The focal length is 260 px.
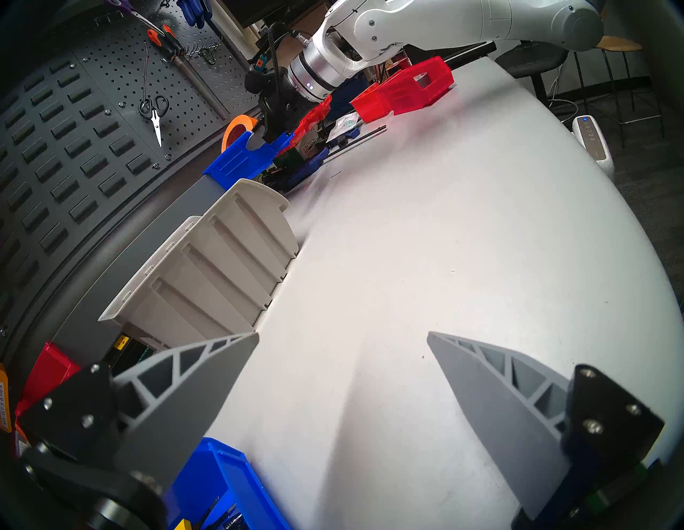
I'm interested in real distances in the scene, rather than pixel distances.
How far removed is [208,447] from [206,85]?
0.77m

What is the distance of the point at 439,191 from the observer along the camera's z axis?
0.28m

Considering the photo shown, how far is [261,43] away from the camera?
0.85 metres

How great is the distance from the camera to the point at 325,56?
0.32 m

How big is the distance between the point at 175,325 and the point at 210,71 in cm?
74.4

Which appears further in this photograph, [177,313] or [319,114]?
[319,114]

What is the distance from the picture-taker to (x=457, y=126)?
14.66 inches

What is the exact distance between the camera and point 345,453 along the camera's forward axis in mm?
143

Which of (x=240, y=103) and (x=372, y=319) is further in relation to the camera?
(x=240, y=103)

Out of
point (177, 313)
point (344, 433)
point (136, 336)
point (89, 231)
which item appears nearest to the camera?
point (344, 433)

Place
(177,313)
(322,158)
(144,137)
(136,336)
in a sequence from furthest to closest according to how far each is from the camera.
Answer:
(322,158), (144,137), (177,313), (136,336)

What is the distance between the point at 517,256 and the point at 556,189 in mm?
78

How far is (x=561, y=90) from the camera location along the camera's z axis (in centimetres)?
166.8

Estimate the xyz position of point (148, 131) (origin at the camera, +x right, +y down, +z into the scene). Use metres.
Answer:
(-0.411, -0.288, 0.479)

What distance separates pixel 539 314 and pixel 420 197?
0.19 meters

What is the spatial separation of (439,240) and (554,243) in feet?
0.29

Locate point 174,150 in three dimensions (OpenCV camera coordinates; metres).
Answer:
(-0.372, -0.256, 0.525)

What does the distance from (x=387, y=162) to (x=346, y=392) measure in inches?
14.59

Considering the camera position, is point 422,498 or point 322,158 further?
point 322,158

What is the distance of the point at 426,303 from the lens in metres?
0.19

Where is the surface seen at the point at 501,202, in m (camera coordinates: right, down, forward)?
(0.139, -0.056, 0.214)

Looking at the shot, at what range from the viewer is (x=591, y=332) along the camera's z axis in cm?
11.1

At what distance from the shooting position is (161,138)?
500 mm
